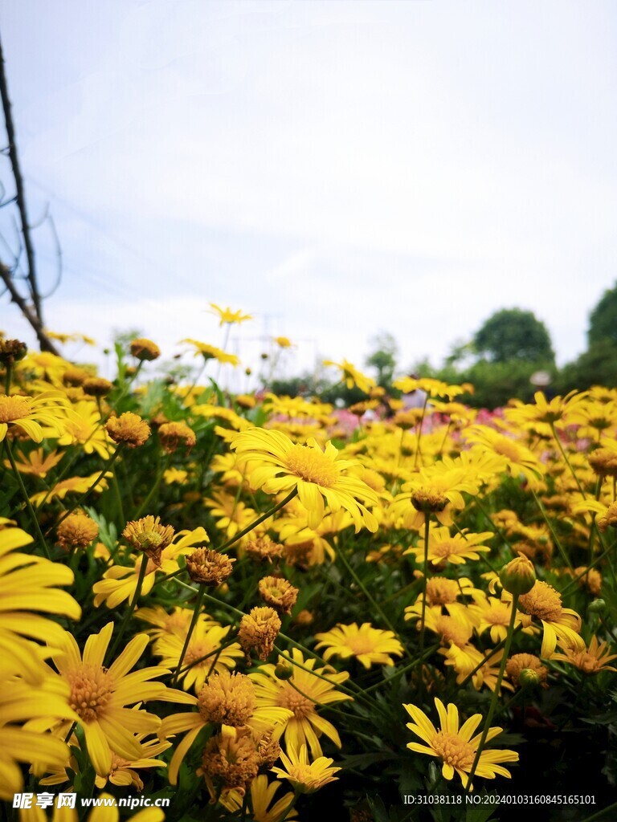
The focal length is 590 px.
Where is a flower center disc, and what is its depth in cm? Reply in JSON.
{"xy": [91, 691], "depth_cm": 18.1}
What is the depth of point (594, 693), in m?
0.284
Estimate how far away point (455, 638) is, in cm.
28.9
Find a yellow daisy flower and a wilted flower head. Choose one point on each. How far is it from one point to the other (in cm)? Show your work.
Yellow daisy flower: pixel (110, 694), depth ≈ 18.4 cm
Wilted flower head: pixel (227, 698), depth ≈ 19.4 cm
Gap in the image plane ≈ 3.5 cm
Depth gap = 19.4 - 18.4 = 1.0 cm
Total distance = √(gap in the image plane² + depth gap²) = √(3.5² + 1.0²) = 3.6 cm
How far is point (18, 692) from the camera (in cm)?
13.9
